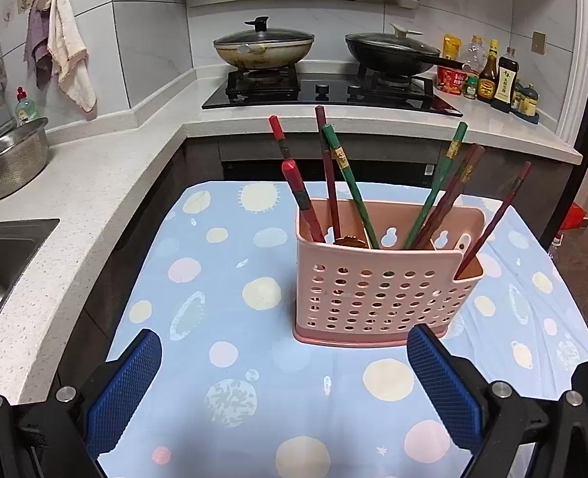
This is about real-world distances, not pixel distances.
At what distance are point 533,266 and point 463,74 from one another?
90.1cm

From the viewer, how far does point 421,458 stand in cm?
21.0

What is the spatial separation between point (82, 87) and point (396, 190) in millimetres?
775

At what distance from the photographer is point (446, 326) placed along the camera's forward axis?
1.011 feet

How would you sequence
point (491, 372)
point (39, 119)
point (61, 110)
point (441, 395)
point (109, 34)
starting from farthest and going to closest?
point (61, 110) > point (39, 119) > point (109, 34) > point (491, 372) > point (441, 395)

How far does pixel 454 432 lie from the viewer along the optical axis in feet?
0.219

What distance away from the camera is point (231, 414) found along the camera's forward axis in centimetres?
24.7

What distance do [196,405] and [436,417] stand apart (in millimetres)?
238

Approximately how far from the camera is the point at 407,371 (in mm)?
281

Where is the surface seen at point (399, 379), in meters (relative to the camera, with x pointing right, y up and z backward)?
(0.110, -0.145, -0.275)

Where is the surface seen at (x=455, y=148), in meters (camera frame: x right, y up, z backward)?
(0.146, 0.081, -0.236)

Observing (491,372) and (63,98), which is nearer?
(491,372)

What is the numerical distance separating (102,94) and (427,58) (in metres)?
0.882

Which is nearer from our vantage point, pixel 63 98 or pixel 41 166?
pixel 41 166

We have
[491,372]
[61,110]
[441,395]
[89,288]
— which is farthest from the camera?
[61,110]

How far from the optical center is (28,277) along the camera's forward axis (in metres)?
0.286

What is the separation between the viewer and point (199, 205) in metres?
0.486

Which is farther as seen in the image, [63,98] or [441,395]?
[63,98]

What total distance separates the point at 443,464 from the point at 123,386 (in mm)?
289

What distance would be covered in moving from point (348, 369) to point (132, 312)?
10.37 inches

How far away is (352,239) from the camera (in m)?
0.245

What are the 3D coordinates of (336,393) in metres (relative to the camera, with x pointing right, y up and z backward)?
(0.043, -0.151, -0.267)

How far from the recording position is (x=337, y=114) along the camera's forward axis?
68.5 cm
